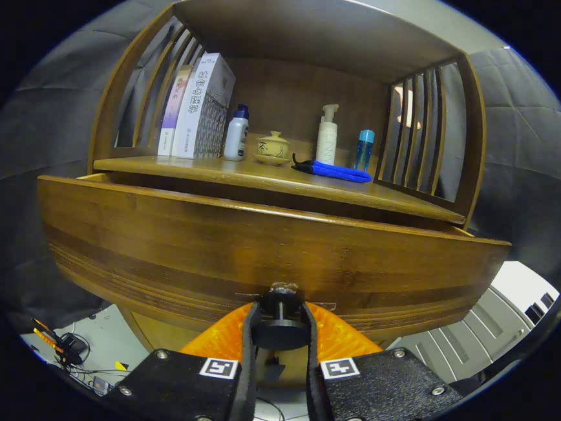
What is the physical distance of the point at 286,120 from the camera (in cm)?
50.4

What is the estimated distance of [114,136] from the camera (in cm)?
22.0

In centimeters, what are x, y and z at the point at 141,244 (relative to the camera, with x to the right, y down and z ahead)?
(-10.4, 2.8, 13.2)

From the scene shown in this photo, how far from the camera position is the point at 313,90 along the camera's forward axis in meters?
0.479

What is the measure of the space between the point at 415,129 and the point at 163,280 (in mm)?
524

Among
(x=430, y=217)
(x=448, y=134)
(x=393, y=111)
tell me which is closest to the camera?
(x=430, y=217)

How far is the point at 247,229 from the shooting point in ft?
0.423

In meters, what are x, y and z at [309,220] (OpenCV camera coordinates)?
(0.017, 0.007, 0.128)

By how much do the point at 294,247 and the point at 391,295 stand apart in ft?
0.333

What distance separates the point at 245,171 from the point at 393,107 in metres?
0.492

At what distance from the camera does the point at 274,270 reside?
0.137m

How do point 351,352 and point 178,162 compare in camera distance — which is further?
point 178,162

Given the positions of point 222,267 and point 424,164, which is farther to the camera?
point 424,164

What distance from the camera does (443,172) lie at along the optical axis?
0.291 m

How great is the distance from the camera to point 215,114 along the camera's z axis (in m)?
0.379

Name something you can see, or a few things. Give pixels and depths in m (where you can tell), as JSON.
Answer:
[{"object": "tall pump bottle", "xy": [328, 136], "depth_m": 0.441}, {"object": "blue bottle", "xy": [364, 149], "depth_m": 0.441}, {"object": "cabinet", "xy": [108, 107]}, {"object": "dark knob", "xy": [279, 330], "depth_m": 0.106}, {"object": "countertop", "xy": [274, 180], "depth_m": 0.222}, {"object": "blue cap", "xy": [242, 112], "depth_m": 0.379}]

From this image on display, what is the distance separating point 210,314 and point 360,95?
645 mm

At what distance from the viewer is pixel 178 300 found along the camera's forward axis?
5.62 inches
